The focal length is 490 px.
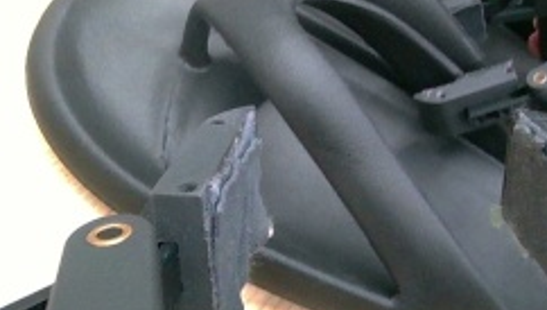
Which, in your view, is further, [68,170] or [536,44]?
[536,44]

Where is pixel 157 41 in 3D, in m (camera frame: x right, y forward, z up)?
(-0.047, 0.206, 0.047)

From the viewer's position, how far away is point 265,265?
17.5 cm

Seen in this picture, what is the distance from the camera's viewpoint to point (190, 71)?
0.665 ft

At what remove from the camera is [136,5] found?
21.0cm

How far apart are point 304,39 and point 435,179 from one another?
0.286 feet

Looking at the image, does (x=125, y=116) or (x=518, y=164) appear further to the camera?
(x=125, y=116)

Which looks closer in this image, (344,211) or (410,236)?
(410,236)

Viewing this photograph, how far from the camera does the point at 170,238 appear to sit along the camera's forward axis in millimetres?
75

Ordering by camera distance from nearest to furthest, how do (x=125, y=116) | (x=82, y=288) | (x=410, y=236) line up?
1. (x=82, y=288)
2. (x=410, y=236)
3. (x=125, y=116)

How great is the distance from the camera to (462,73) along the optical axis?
0.204m

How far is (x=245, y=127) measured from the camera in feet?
0.318

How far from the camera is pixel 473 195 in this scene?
0.677 feet

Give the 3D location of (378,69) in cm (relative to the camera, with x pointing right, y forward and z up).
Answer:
(4.8, 22.0, 3.9)

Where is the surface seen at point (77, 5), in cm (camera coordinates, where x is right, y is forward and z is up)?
(-7.5, 19.9, 5.8)

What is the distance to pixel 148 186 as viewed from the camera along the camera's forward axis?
171 millimetres

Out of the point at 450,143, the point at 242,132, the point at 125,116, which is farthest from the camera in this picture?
the point at 450,143

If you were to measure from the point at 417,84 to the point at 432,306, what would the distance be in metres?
0.096

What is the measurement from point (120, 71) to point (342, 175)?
0.313ft

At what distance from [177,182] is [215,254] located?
12mm

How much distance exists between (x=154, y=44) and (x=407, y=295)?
139 millimetres

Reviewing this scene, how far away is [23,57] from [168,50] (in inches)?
2.17

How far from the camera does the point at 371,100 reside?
213 mm
